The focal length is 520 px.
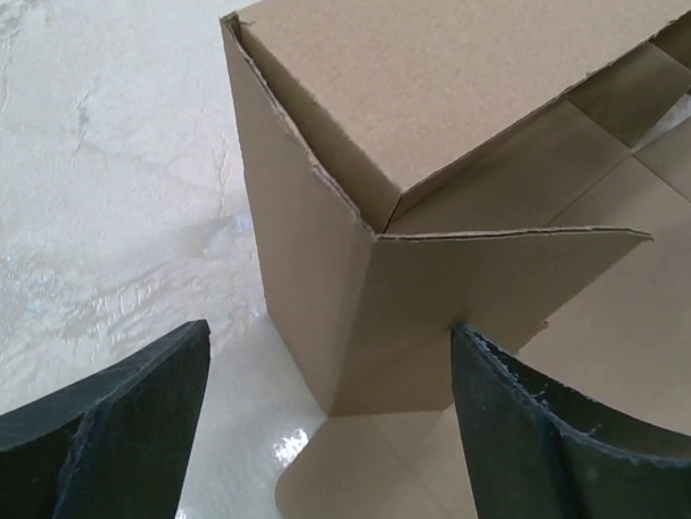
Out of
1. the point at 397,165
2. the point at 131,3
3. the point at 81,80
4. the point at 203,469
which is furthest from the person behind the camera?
the point at 131,3

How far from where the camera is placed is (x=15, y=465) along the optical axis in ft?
0.21

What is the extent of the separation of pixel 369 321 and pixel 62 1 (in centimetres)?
37.9

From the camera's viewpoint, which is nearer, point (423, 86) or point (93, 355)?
point (423, 86)

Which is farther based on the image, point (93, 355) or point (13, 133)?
point (13, 133)

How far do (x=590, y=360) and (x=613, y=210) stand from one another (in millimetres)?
104

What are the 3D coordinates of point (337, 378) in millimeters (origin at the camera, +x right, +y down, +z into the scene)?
(-3, 43, 188)

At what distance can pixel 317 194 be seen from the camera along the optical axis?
4.66 inches

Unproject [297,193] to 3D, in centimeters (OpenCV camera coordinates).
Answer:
(-1.2, -1.7, 13.1)

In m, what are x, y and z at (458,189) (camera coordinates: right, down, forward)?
(0.070, -0.043, 0.317)

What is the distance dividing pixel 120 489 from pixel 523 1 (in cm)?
14.3

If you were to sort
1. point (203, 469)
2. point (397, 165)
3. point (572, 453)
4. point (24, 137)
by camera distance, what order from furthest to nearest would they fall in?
point (24, 137) > point (203, 469) > point (397, 165) > point (572, 453)

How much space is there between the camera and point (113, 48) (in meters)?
0.36

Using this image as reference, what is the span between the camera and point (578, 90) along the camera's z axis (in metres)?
0.35

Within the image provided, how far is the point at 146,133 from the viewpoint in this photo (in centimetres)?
32.5

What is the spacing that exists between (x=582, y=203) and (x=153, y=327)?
26.2cm

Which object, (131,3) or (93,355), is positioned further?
(131,3)

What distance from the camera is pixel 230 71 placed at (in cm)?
13.0

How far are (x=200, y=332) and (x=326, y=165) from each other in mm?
58

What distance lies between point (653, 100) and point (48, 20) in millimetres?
421

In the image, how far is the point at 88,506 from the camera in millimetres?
82

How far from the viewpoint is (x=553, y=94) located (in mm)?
117

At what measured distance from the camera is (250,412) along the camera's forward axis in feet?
0.82
